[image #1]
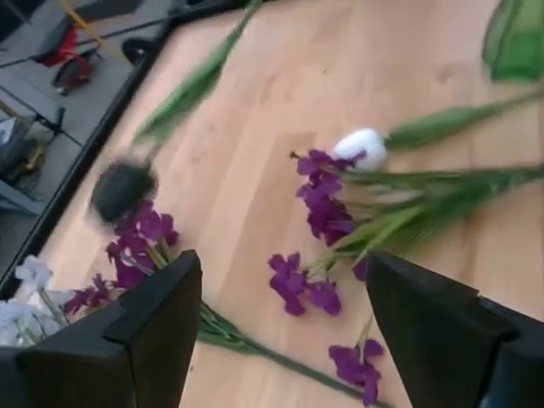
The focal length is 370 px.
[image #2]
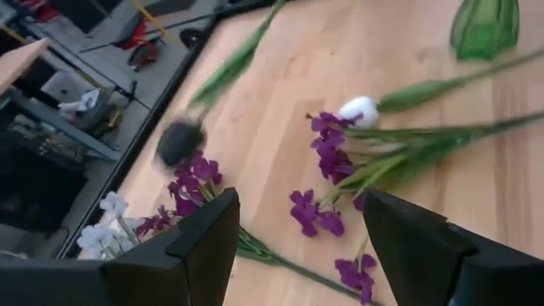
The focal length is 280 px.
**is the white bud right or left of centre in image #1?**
right

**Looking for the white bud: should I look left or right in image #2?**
right

